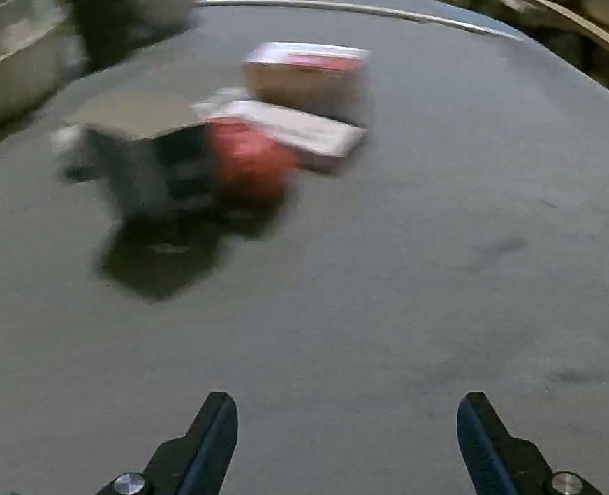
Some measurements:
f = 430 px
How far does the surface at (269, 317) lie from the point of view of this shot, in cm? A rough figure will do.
~21 cm
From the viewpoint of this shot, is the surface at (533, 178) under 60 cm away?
yes
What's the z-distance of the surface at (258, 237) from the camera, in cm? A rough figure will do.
~25 cm
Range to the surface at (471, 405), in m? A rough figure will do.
~0.10 m
